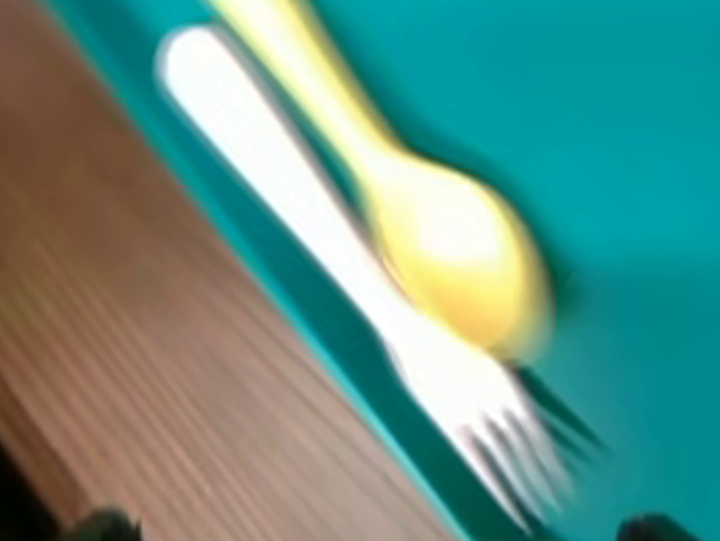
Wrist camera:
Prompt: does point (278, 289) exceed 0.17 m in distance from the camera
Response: yes

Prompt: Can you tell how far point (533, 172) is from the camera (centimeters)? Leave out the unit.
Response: 21.8

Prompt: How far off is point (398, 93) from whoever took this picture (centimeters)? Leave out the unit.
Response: 23.1

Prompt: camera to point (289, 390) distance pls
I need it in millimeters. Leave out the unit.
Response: 269

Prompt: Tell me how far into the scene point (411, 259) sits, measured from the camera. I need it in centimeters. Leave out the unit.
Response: 22.8

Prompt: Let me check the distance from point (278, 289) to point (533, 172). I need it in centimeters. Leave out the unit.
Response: 7.6

